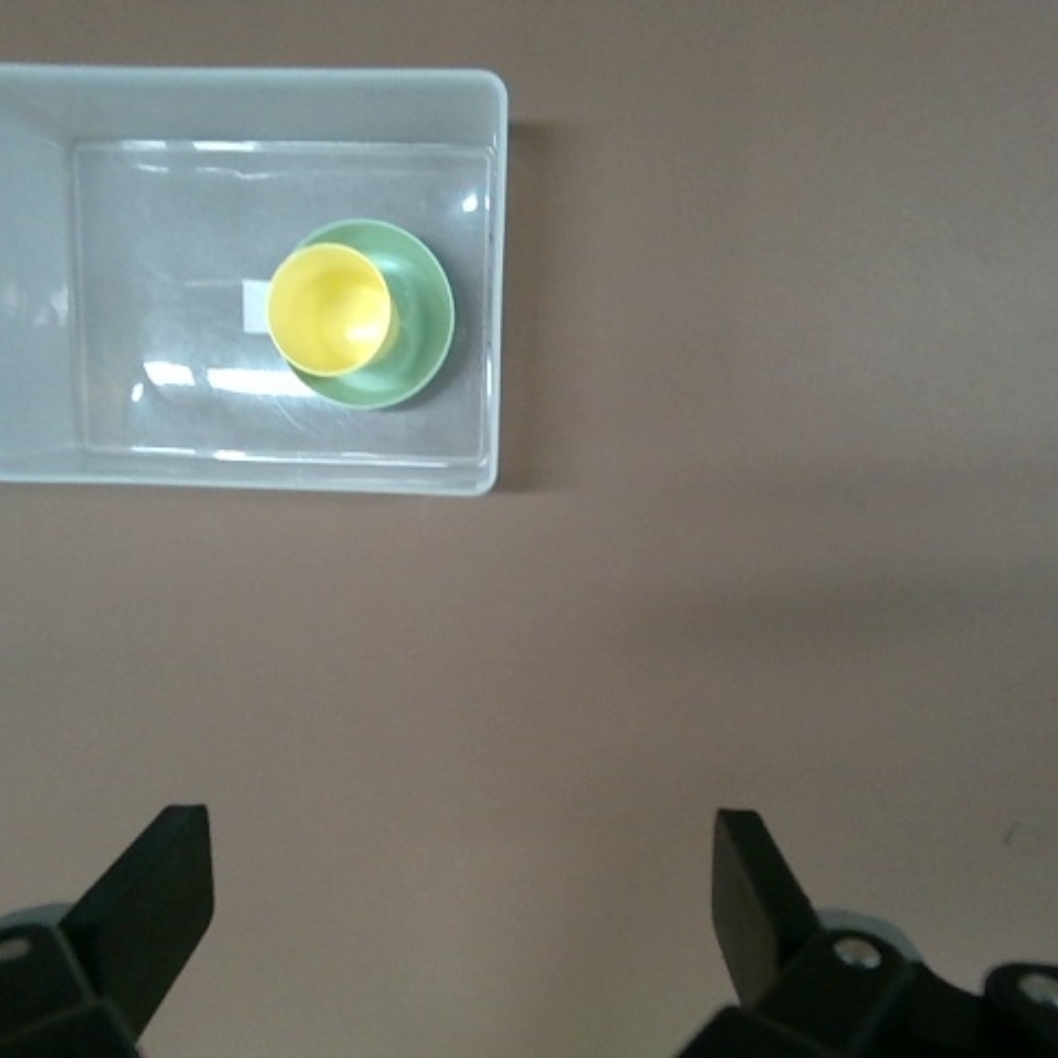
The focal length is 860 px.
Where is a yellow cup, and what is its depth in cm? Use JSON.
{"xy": [329, 298], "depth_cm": 51.8}
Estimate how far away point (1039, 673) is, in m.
0.613
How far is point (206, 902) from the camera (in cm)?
15.1
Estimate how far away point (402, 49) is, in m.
0.569
